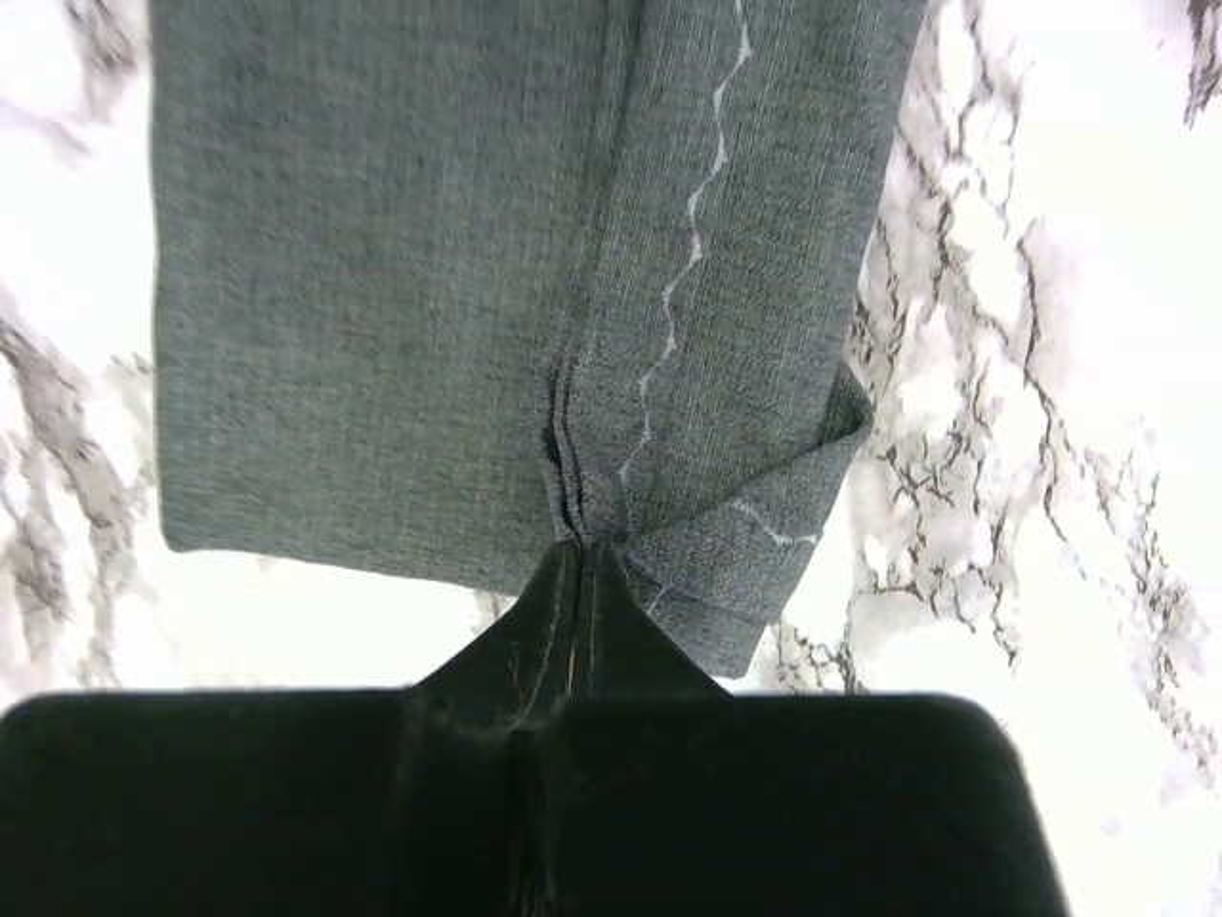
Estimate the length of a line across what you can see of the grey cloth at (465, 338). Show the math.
True size ≈ 17.6 cm
Endpoints: (155, 338), (842, 338)
Size in the image = 842 − 155 = 687 px
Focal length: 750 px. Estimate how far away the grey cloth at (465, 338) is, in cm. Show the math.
Depth = focal length × true size ÷ size in the image = 750 × 17.6 ÷ 687 = 19.2 cm
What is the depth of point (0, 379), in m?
0.203
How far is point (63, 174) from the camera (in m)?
0.188
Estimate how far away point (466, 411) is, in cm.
19.6
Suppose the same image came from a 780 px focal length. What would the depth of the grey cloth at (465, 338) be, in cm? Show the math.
Depth = focal length × true size ÷ size in the image = 780 × 17.6 ÷ 687 = 20.0 cm
